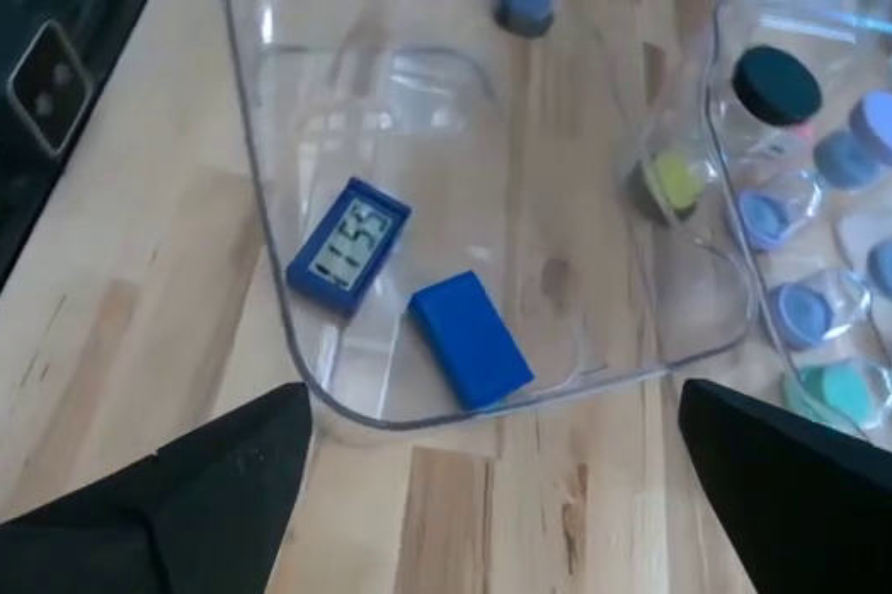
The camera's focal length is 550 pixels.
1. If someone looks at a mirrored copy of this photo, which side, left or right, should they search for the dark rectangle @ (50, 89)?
right
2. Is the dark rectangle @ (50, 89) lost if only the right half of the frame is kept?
yes
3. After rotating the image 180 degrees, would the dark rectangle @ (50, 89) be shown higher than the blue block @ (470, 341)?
no
